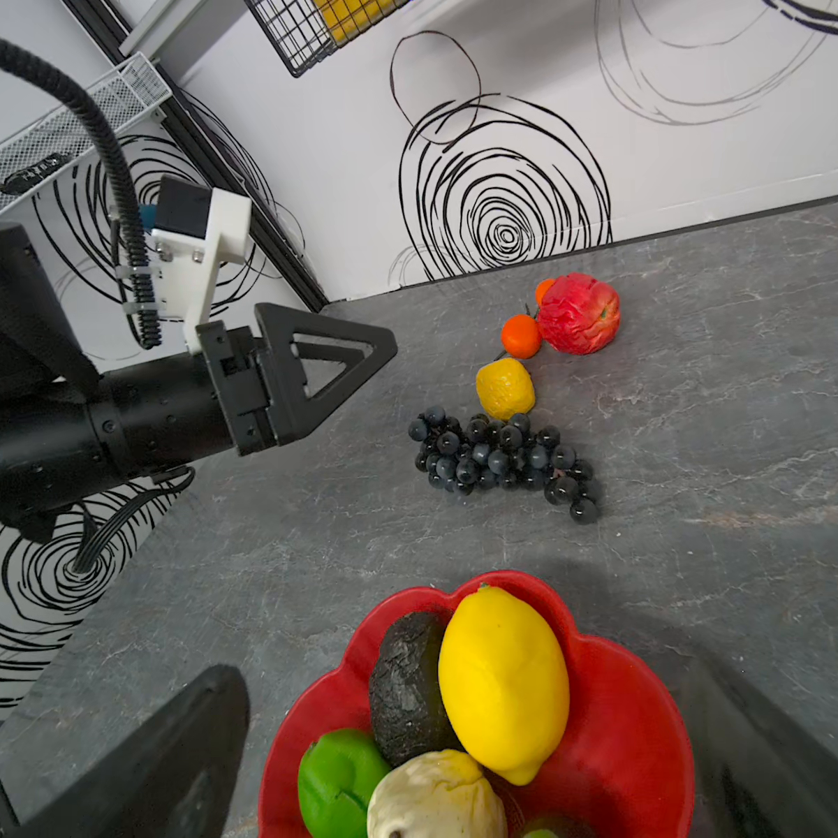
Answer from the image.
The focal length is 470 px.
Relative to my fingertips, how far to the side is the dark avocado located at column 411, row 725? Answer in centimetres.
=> left: 3.1 cm
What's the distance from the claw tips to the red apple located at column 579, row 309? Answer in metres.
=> 0.366 m
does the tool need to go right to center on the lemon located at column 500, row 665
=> yes
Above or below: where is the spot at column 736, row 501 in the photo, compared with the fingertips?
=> above
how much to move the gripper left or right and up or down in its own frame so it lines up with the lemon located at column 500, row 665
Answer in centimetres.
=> right: 1.6 cm, down: 12.3 cm
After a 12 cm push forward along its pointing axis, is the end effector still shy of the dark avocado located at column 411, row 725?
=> no
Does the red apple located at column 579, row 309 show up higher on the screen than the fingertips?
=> yes
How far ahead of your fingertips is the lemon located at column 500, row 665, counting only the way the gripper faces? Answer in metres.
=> 0.098 m
